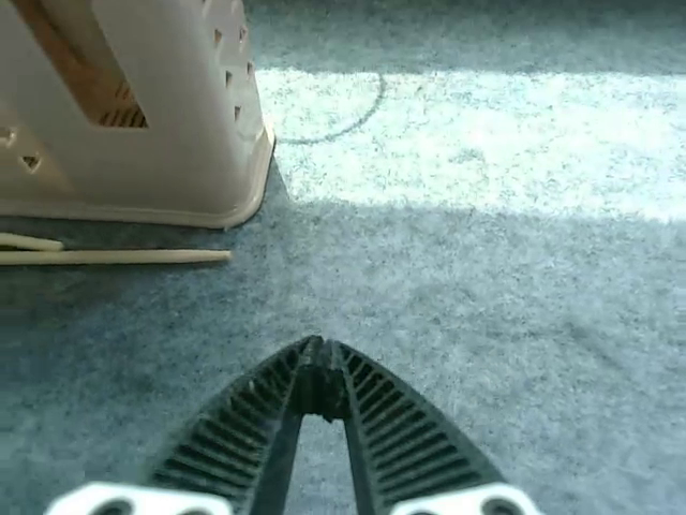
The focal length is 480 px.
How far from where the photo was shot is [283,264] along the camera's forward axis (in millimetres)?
207

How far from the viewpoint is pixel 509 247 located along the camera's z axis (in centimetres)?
21.4

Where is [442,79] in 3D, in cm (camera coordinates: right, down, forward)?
(4.9, -10.1, 27.3)

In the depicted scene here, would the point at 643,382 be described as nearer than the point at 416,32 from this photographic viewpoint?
Yes

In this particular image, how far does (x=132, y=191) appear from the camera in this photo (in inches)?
7.97

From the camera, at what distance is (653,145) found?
0.249m

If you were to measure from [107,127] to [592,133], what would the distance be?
227 millimetres

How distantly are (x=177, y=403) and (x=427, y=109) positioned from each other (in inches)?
7.39

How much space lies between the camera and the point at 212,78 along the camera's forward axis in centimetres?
16.1

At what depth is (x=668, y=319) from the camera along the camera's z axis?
19.7cm

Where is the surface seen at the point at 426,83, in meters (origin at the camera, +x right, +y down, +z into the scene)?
(0.040, -0.098, 0.272)

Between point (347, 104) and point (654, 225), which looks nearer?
point (654, 225)

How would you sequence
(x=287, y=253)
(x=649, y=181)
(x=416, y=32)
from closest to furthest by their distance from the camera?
(x=287, y=253) < (x=649, y=181) < (x=416, y=32)

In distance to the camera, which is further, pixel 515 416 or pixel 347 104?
pixel 347 104

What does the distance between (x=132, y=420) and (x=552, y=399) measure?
0.152 metres

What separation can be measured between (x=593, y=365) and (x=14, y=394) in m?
0.216

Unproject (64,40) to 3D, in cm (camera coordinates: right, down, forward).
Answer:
(-8.9, -6.7, 14.8)

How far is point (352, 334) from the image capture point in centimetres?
19.1

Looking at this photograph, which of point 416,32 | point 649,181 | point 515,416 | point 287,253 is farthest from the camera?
point 416,32

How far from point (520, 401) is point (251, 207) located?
0.450 ft

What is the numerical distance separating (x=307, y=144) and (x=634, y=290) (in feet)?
0.537

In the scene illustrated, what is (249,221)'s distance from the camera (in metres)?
0.219

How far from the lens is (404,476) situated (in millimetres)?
81
